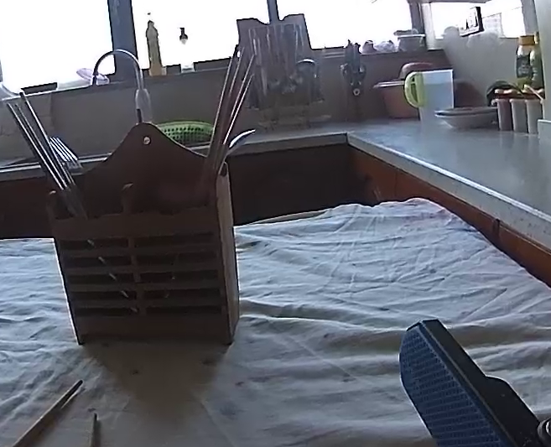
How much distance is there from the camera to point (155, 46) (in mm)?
1853

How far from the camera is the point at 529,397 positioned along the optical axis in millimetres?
289

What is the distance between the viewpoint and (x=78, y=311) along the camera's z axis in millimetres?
419

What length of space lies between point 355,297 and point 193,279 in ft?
0.529

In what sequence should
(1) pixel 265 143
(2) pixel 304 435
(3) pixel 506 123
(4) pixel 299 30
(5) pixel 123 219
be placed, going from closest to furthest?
(2) pixel 304 435, (5) pixel 123 219, (3) pixel 506 123, (1) pixel 265 143, (4) pixel 299 30

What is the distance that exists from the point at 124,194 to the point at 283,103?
1.453 metres

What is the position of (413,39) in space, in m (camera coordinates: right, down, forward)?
(0.590, -0.729, 1.977)

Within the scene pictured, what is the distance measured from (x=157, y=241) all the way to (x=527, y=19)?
131.3cm

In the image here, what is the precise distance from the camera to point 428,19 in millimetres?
2011

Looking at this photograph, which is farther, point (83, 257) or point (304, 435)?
point (83, 257)

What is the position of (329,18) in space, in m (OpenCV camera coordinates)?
(0.245, -0.837, 2.025)

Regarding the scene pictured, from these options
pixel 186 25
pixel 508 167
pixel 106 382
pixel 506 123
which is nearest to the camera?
pixel 106 382

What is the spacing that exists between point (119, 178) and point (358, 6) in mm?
1863

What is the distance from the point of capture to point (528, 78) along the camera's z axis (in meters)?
1.208

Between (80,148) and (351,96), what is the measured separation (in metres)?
1.051

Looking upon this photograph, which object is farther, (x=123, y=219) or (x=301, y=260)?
(x=301, y=260)

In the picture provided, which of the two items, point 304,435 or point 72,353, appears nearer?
point 304,435

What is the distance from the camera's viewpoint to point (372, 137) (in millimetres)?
1296

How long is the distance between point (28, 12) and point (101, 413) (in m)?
2.154

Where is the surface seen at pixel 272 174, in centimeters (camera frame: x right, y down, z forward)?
(-0.7, -14.1, 148.4)

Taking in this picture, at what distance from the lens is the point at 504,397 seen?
82 mm

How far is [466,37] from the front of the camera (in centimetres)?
169.0

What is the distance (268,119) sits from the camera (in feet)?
5.913
